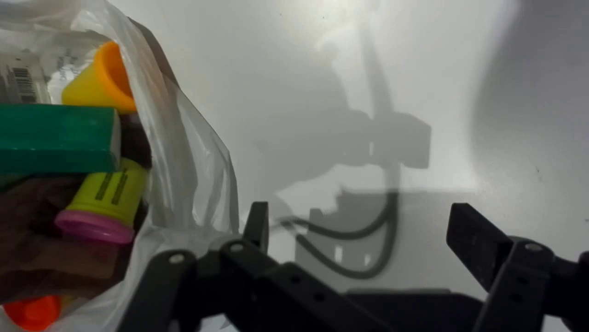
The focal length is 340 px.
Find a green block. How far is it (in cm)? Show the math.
Location: (60, 139)
Endpoints: (60, 105), (60, 172)
Size in pixels = 172 - 105 = 67 px
Physical size: about 4.6 cm
Distance = focal length * physical size / size in pixels = 340 * 4.6 / 67 = 23.3 cm
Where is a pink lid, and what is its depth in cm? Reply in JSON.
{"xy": [89, 225], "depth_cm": 23.7}
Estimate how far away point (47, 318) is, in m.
0.270
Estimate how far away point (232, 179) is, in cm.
26.6
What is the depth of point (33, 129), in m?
0.209
